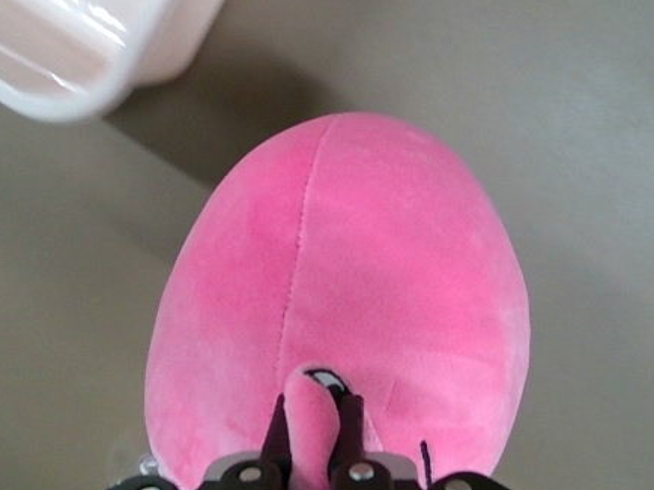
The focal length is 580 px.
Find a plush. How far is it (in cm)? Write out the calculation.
Location: (349, 253)
Opposite edges: (149, 436), (506, 234)
Size in pixels = √((506 - 149)² + (436 - 234)²) = 410 px
Actual size ≈ 14.1 cm
Depth = focal length × actual size / size in pixels = 580 × 14.1 / 410 = 19.9 cm
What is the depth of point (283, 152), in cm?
21.4
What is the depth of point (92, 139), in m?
0.49
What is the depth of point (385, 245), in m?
0.19
